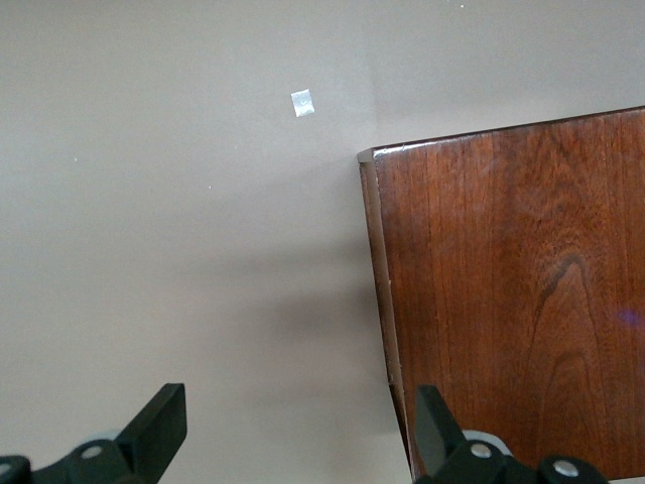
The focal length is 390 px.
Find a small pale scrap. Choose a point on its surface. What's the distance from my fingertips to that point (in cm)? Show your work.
Where the fingertips would meet: pixel (301, 394), depth ≈ 16.4 cm
Small pale scrap: pixel (303, 105), depth ≈ 50.4 cm
Forward = object depth - fingertip depth = 50.4 - 16.4 = 34.0 cm
Right of the fingertips ≈ -1.8 cm
Down from the fingertips ≈ -24.4 cm
Straight-line distance = √(forward² + right² + down²) = √(34.0² + (-1.8)² + (-24.4)²) = 41.9 cm
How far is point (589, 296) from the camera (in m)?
0.34
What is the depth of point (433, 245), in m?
0.33
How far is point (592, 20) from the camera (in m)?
0.48
